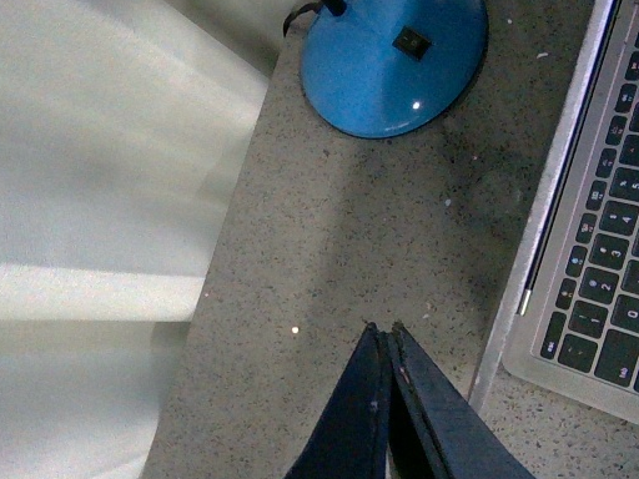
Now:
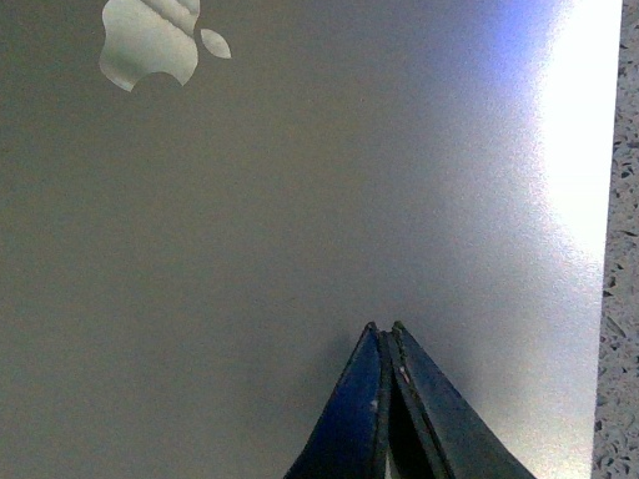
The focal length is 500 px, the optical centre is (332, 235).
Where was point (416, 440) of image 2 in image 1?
on the gripper
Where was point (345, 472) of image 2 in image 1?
on the gripper
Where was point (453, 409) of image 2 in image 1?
on the gripper
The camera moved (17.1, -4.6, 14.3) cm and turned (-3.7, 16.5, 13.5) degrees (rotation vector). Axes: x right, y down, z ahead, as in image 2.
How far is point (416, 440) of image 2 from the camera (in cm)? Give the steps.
Same point in image 1: it moves with the camera, so can't triangulate
Depth ≈ 7.4 cm
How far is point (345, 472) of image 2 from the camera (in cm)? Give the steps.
Same point in image 1: it moves with the camera, so can't triangulate
Depth ≈ 6.2 cm
